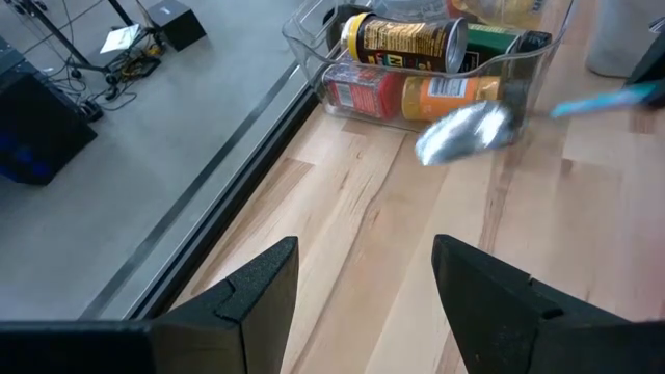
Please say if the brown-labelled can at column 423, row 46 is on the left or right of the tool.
right
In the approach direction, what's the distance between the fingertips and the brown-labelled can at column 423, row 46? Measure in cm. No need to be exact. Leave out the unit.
23
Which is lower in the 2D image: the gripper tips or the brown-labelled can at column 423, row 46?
the gripper tips
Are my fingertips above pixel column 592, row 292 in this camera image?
yes
